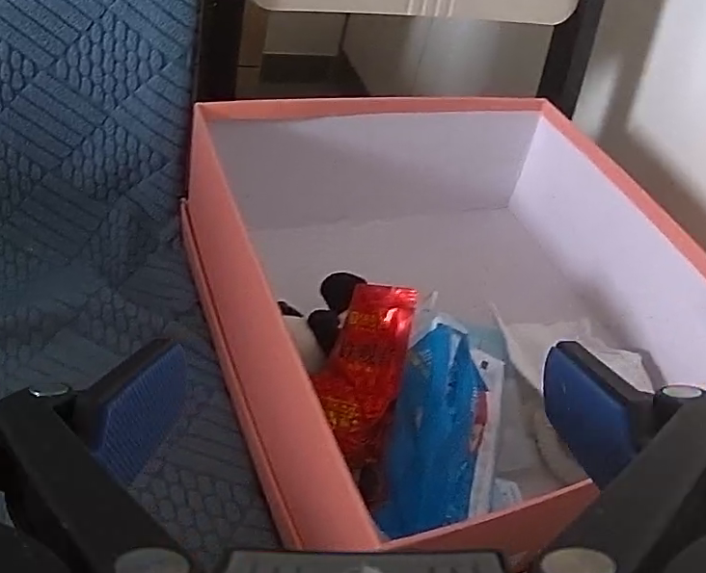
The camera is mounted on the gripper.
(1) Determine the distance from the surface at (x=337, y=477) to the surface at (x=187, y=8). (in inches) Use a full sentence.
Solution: Measured point to point, the surface at (x=337, y=477) and the surface at (x=187, y=8) are 13.0 in apart.
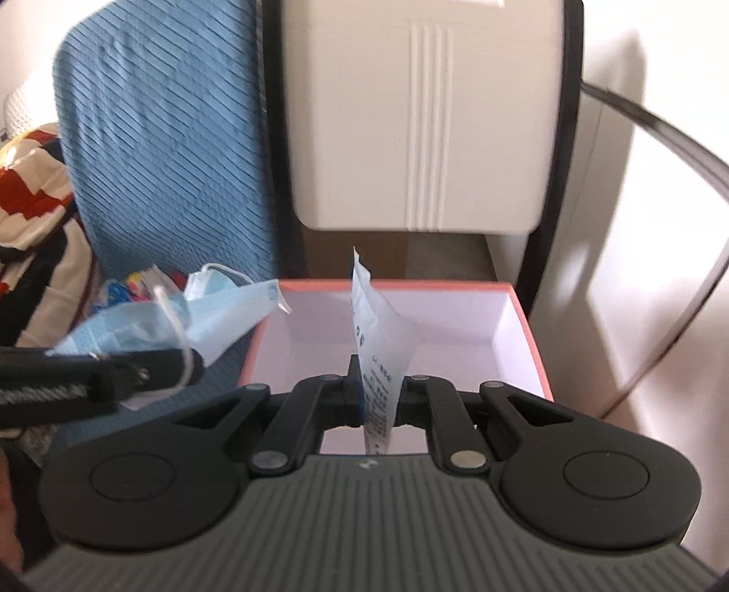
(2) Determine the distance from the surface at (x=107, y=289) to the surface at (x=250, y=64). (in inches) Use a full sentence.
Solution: Measured point to point, the surface at (x=107, y=289) and the surface at (x=250, y=64) are 16.1 in apart.
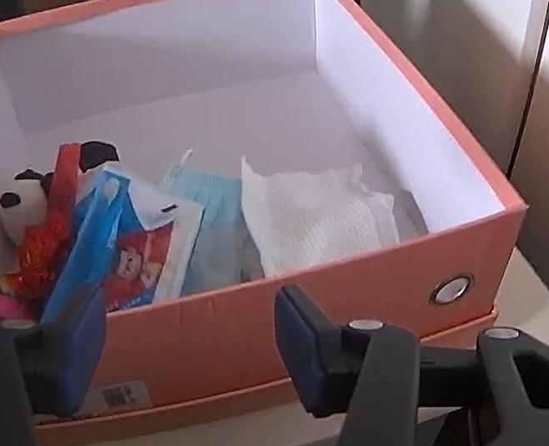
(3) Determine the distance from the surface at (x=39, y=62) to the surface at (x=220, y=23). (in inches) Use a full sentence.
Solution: Measured point to point, the surface at (x=39, y=62) and the surface at (x=220, y=23) are 6.5 in apart.
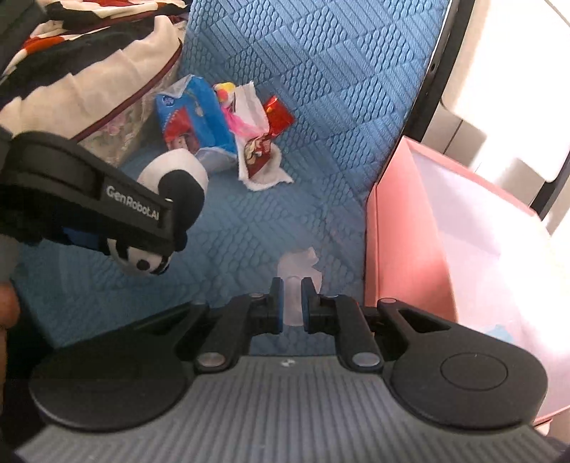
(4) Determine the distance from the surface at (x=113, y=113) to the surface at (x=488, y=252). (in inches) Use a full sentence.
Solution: Measured point to point, the surface at (x=113, y=113) and the surface at (x=488, y=252) are 24.9 in apart.
